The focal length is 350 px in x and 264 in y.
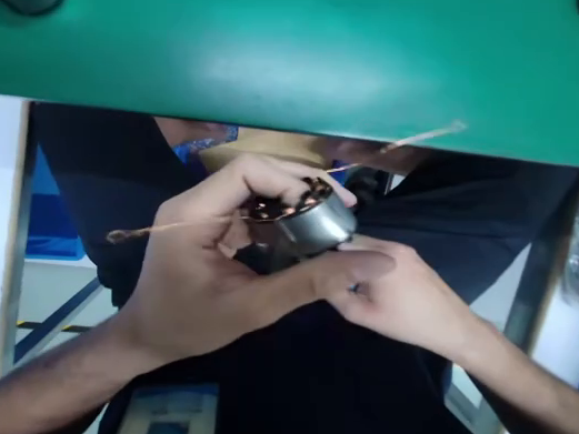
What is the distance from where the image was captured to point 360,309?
0.29m

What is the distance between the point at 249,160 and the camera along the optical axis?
0.15 meters

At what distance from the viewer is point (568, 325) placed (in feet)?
1.96

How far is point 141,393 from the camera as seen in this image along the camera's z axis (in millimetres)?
280

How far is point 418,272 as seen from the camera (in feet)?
0.99

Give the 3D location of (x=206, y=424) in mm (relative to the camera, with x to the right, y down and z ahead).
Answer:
(-58, 186, 258)

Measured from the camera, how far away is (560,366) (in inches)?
24.00

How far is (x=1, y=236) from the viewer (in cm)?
42.3

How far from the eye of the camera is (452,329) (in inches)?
11.33

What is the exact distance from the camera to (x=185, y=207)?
148 mm
